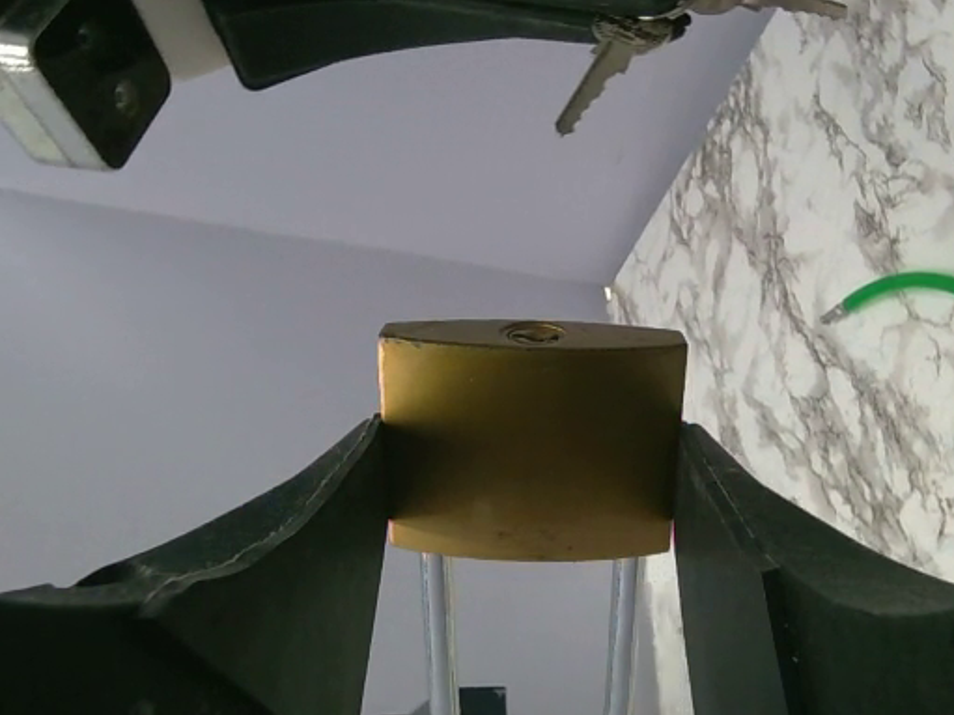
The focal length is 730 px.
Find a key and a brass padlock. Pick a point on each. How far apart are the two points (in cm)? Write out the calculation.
Key: at (624, 40), depth ~ 18.0 cm
Brass padlock: at (533, 432), depth ~ 13.0 cm
Offset in the image plane ~ 9.3 cm
Depth offset = 18.0 - 13.0 = 5.0 cm
Distance = sqrt(offset in the image plane**2 + depth offset**2) = sqrt(9.3**2 + 5.0**2) = 10.6 cm
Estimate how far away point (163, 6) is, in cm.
19.8
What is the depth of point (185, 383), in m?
0.873
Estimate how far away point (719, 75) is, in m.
0.891
